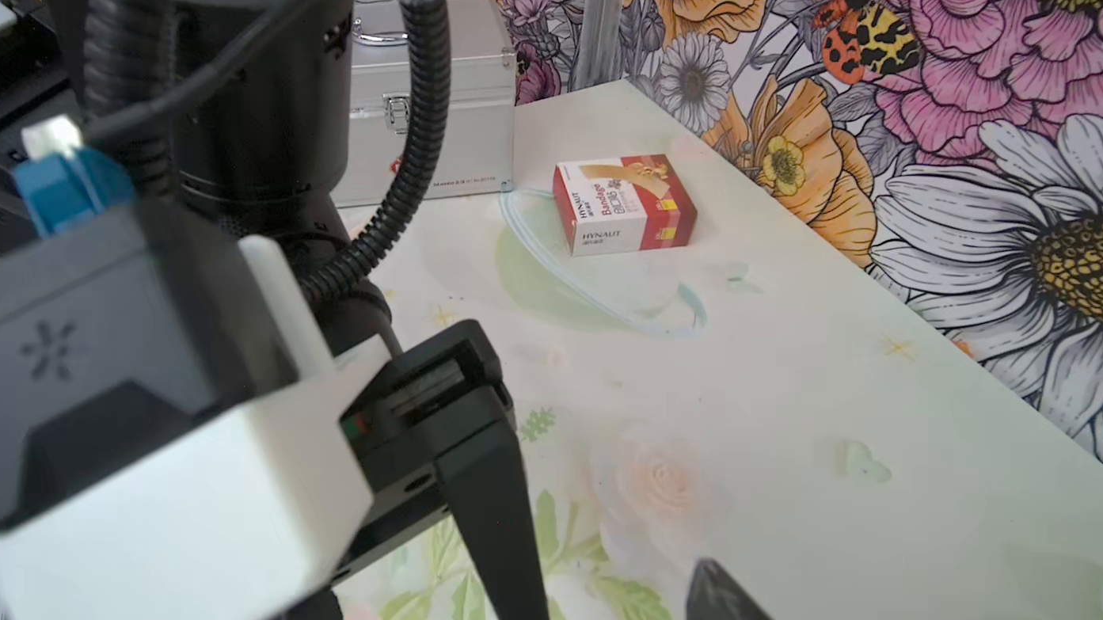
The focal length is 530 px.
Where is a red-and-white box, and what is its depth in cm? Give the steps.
Pixel: (626, 207)
Endpoints: (559, 210), (690, 198)
Span in pixels = sqrt((690 - 559)^2 + (210 - 198)^2) = 132 px
Real span: about 14.0 cm
Distance from the camera = focal length * real span / span in pixels = 530 * 14.0 / 132 = 56.2 cm
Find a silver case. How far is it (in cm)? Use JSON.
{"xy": [484, 72], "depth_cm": 55.0}
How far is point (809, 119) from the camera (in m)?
0.575
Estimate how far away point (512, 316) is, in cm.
52.5
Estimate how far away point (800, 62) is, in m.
0.565
